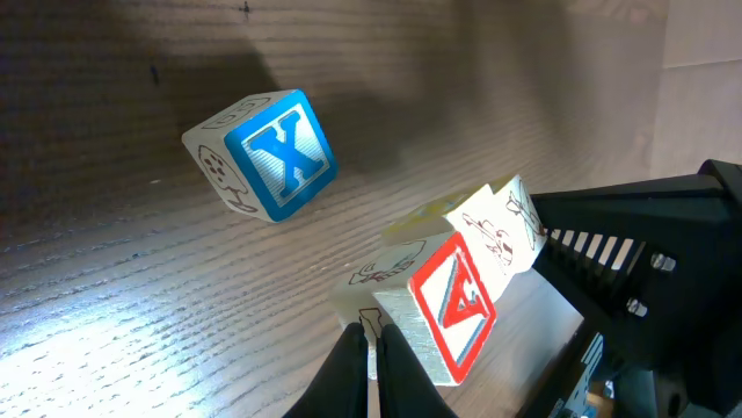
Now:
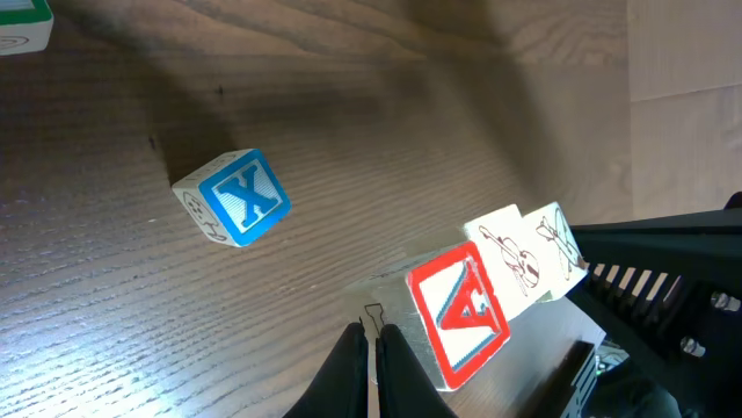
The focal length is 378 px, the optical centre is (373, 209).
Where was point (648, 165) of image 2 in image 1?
[672, 138]
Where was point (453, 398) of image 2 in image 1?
[474, 381]
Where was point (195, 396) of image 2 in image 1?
[210, 397]
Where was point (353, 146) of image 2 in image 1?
[398, 97]
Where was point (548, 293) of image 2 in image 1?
moved
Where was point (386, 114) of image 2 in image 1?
[436, 60]
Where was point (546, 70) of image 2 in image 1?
[595, 23]
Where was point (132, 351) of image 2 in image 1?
[133, 348]
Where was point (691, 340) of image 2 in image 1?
moved
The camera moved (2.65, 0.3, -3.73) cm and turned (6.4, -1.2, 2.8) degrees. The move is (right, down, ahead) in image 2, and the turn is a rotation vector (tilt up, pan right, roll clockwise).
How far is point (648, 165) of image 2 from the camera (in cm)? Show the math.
Same point in image 1: (672, 138)
Lens distortion: small
With the camera's turn undone = (672, 138) rotated by (-6.4, 1.2, -2.8) degrees = (677, 166)
Shift in x = 677 − 648 = 29 px
Pixels from centre = 677 − 373 = 304 px
Depth = (focal length × move right − pixels from centre × move ahead) ÷ shift = (378 × 2.65 − 304 × (-3.73)) ÷ 29 = (1001.7 − (-1133.92)) ÷ 29 = 2135.62 ÷ 29 = 73.6 cm
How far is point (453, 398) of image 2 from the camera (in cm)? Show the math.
Same point in image 1: (474, 381)
Lens distortion: small
With the camera's turn undone = (474, 381) rotated by (-6.4, 1.2, -2.8) degrees = (499, 430)
Shift in x = 499 − 453 = 46 px
Pixels from centre = 499 − 373 = 126 px
Depth = (focal length × move right − pixels from centre × move ahead) ÷ shift = (378 × 2.65 − 126 × (-3.73)) ÷ 46 = (1001.7 − (-469.98)) ÷ 46 = 1471.68 ÷ 46 = 32.0 cm
